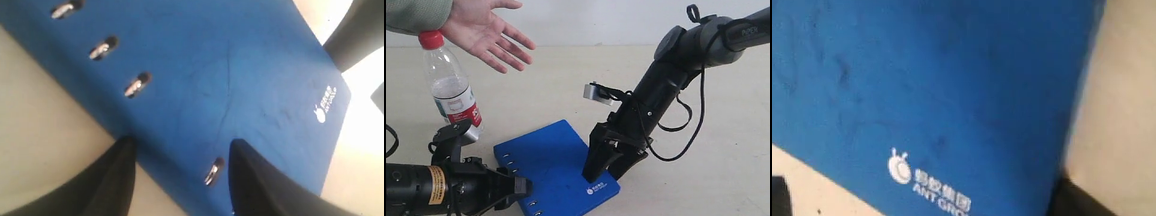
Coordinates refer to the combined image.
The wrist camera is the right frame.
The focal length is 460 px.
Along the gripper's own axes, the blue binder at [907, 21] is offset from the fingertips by 0.4 cm left, 4.6 cm up and 1.7 cm forward.
